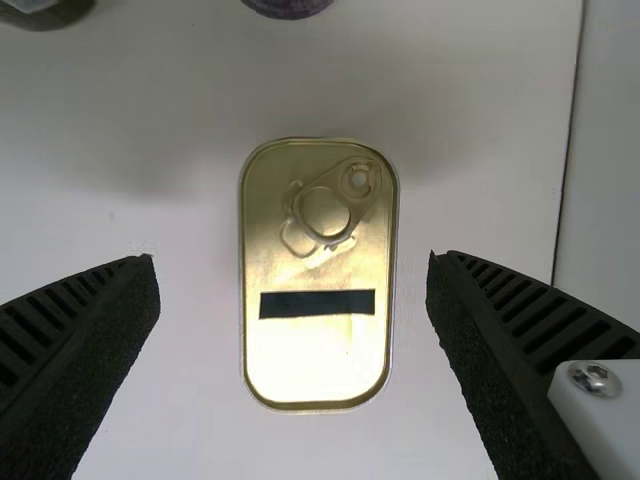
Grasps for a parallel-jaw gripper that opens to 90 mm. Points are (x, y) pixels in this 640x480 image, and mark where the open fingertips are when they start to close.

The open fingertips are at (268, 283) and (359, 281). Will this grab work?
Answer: No

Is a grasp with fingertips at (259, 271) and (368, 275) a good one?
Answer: No

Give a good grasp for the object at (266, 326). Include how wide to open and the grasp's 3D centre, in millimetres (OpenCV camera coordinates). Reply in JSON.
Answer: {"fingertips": [[221, 274], [404, 272]], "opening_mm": 85, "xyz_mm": [-3, 16, 182]}

